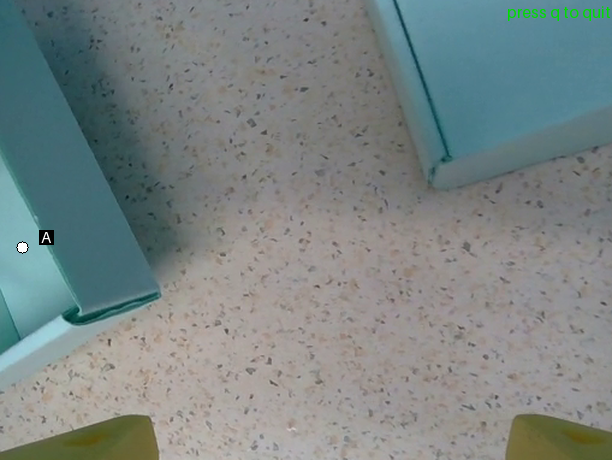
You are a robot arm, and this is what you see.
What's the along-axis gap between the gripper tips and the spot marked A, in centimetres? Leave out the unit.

14.3

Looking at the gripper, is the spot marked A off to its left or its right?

left

